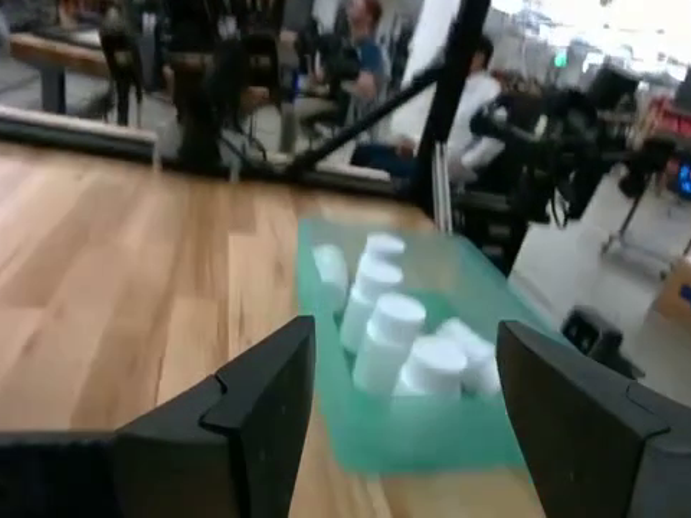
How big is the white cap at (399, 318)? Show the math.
True size ~ 3.4 cm
Edges: (374, 310), (420, 326)
Size in pixels = sqrt((420 - 374)**2 + (326 - 310)**2) = 49 px
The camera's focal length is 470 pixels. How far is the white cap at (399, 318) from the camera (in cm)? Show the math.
Depth = focal length * true size / size in pixels = 470 * 3.4 / 49 = 32.6 cm
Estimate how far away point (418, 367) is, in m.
0.283
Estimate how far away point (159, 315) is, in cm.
37.1
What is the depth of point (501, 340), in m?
0.105
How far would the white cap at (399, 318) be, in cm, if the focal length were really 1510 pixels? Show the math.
Depth = focal length * true size / size in pixels = 1510 * 3.4 / 49 = 104.8 cm
